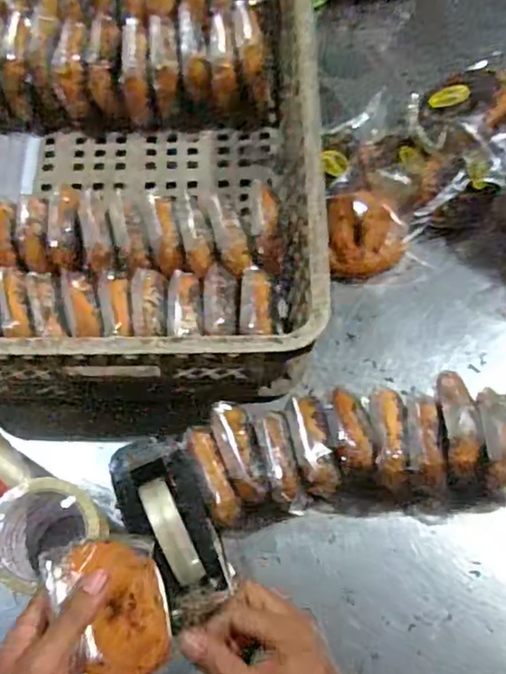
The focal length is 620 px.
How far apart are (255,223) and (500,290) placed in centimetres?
29.7

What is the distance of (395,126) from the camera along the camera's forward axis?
2.738 feet

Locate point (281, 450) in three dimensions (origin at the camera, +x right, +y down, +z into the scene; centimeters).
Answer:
(2.6, 10.6, 57.4)

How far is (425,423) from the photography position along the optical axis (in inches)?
23.43

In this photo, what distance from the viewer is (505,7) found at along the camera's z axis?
1.09 metres

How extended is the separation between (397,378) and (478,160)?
10.08 inches

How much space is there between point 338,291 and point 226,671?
0.47 meters

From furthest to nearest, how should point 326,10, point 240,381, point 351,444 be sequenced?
point 326,10
point 240,381
point 351,444

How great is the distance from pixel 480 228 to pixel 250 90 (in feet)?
1.05

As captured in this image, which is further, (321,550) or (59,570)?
(321,550)

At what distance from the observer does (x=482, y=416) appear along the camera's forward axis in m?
0.60

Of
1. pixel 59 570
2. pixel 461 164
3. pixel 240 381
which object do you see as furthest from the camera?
pixel 461 164

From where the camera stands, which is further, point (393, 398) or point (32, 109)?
point (32, 109)

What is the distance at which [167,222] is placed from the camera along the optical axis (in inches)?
26.63

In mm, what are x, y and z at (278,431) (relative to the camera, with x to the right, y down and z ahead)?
(23, 90, 581)

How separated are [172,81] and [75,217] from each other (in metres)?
0.23

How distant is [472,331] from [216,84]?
1.386 ft

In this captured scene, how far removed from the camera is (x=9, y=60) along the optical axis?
76.3 cm

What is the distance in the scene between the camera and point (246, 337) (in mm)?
573

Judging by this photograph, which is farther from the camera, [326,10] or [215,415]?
[326,10]

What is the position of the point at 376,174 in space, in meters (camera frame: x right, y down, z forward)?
(0.142, -0.185, 0.772)

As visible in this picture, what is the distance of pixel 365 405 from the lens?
0.62m

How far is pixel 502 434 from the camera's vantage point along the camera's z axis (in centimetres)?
59.1
